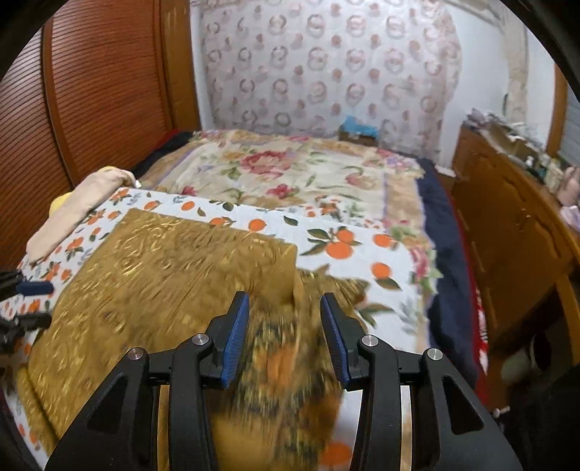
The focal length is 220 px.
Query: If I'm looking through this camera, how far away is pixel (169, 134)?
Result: Looks like 1.14m.
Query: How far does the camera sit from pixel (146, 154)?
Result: Somewhere near 1.03m.
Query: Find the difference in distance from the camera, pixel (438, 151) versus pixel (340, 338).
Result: Estimated 1.42m.
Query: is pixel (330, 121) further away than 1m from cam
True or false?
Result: True
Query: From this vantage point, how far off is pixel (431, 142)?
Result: 1.46m.
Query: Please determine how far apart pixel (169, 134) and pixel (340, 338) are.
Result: 1.46m
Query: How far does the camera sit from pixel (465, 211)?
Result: It's roughly 1.27m from the lens.
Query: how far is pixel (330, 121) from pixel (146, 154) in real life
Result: It comes to 1.48m.
